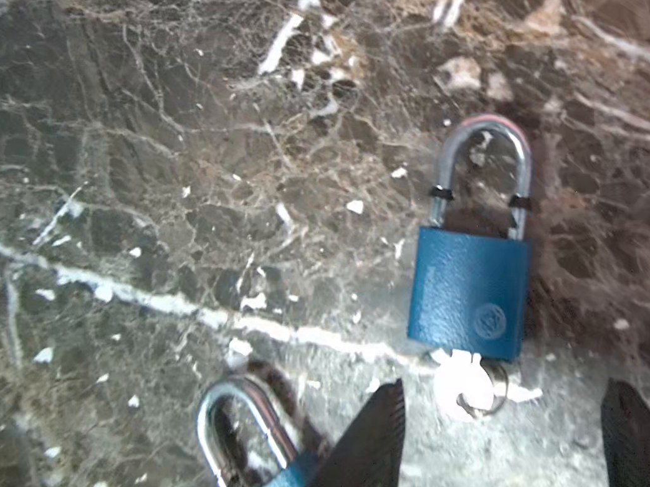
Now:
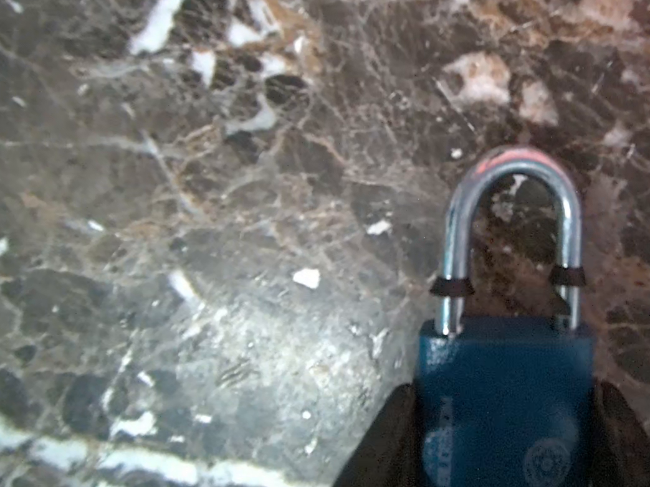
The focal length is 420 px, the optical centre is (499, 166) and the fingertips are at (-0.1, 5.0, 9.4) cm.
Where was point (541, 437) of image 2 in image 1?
[488, 302]
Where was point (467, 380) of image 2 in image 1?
[443, 257]
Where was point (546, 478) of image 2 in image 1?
[488, 330]
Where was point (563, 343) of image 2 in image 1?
[509, 241]
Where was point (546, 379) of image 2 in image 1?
[494, 262]
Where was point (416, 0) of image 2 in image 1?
[421, 28]
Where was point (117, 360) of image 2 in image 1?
[245, 260]
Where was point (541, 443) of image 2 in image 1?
[487, 306]
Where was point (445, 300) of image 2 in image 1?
[433, 199]
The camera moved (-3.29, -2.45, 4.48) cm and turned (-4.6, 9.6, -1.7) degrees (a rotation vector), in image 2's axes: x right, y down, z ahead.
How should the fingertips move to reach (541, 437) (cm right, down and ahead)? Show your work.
Match in image 1: (488, 302)
Lens distortion: small
Corrected for the turn = (488, 302) rotated by (4.6, -9.6, 1.7) degrees = (414, 266)
Disparity in y = 266 − 437 = -171 px
Pixels from centre = 266 − 166 = 100 px
Depth = (focal length × move down − pixels from centre × move ahead) / disparity = (420 × (-2.45) − 100 × 4.48) / (-171) = (-1029 − 448) / (-171) = -1477 / (-171) = 8.6 cm
Right of the camera ≈ 0.9 cm
Down from the camera ≈ 5.2 cm
From the fingertips = (right, down, depth) − fingertips = (0.9, 5.2, 8.6) − (-0.1, 5.0, 9.4) = (1.0, 0.2, -0.8) cm
Is that point where the fingertips would close? yes
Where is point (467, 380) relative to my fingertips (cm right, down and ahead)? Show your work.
Match in image 1: (443, 257)
Lens distortion: small
Corrected for the turn = (443, 257) rotated by (4.6, -9.6, 1.7) degrees = (368, 222)
Disparity in y = 222 − 380 = -158 px
Pixels from centre = 222 − 166 = 56 px
Depth = (focal length × move down − pixels from centre × move ahead) / disparity = (420 × (-2.45) − 56 × 4.48) / (-158) = (-1029 − 250.88) / (-158) = -1279.88 / (-158) = 8.1 cm
Right of the camera ≈ -0.6 cm
Down from the camera ≈ 3.9 cm
From the fingertips = (right, down, depth) − fingertips = (-0.6, 3.9, 8.1) − (-0.1, 5.0, 9.4) = (-0.5, -1.1, -1.3) cm
Is that point where the fingertips would close? maybe
